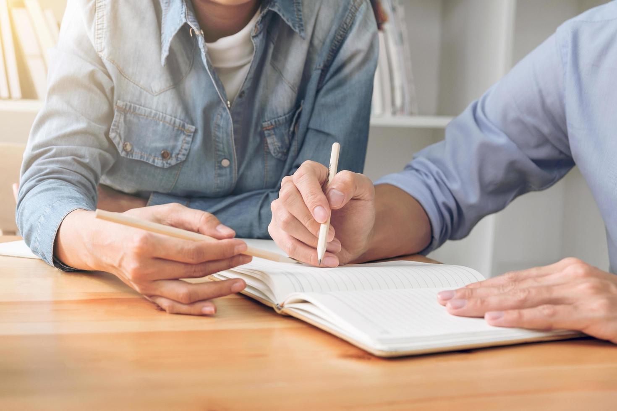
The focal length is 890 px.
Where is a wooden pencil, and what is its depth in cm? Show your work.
Position in the image: (180, 233)
Edge pixels: (95, 213), (295, 261)
Apparent size = √((295 - 95)² + (261 - 213)²) = 206 px
Physical size ≈ 17.8 cm
Depth = focal length · physical size / apparent size = 890 · 17.8 / 206 = 76.9 cm
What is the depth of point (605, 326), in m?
0.707
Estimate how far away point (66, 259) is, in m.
0.887
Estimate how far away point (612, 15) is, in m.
0.997
